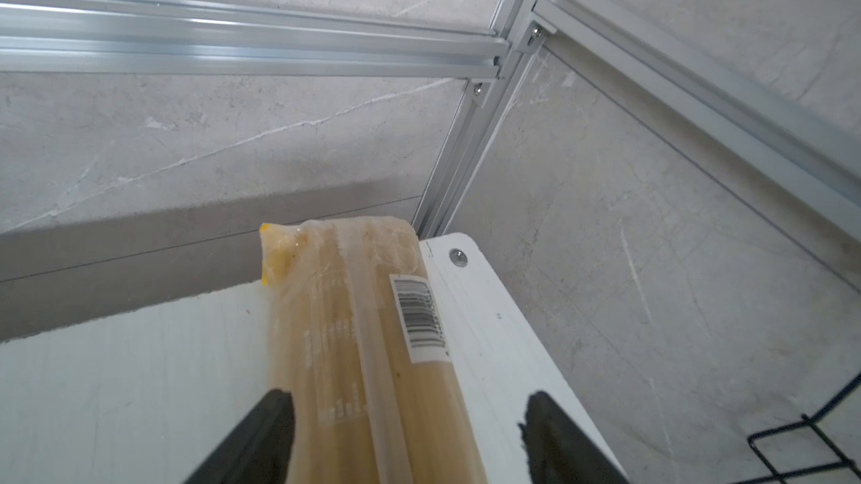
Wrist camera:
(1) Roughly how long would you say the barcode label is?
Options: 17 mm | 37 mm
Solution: 37 mm
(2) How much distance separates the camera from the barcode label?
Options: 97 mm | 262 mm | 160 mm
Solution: 160 mm
